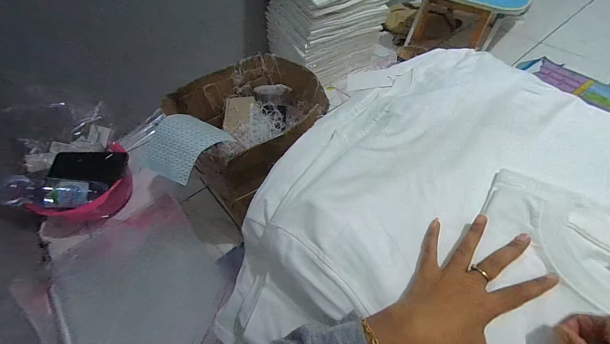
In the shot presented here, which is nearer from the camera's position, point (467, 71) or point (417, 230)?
point (417, 230)

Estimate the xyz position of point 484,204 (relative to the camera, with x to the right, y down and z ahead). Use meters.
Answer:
(0.222, 0.041, 0.340)

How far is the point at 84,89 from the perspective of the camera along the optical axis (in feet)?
2.189

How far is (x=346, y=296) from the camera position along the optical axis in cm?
31.1

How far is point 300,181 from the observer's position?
1.271 ft

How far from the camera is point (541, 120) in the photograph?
1.247ft

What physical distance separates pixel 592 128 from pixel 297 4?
806mm

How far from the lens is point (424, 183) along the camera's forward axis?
0.360 meters

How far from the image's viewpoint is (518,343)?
0.260 m

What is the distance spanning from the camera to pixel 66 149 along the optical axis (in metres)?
0.727

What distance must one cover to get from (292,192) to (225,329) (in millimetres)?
246

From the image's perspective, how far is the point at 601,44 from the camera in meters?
1.242

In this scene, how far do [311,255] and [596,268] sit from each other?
0.292 metres

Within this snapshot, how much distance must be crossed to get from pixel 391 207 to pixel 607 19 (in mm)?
1972

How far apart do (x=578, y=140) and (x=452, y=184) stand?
0.586 feet

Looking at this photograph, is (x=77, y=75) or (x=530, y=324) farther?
(x=77, y=75)

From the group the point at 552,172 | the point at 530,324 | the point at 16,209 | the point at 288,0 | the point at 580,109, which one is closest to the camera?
the point at 530,324

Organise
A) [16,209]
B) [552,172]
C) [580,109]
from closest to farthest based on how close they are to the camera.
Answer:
1. [552,172]
2. [580,109]
3. [16,209]

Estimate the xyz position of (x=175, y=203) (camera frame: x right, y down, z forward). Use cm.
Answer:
(-34.9, 8.6, 74.0)

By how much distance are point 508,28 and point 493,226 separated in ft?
4.648

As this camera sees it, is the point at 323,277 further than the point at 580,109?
No

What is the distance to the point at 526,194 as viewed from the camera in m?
0.324

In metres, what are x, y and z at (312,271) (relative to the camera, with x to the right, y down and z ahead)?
(0.009, 0.120, 0.332)
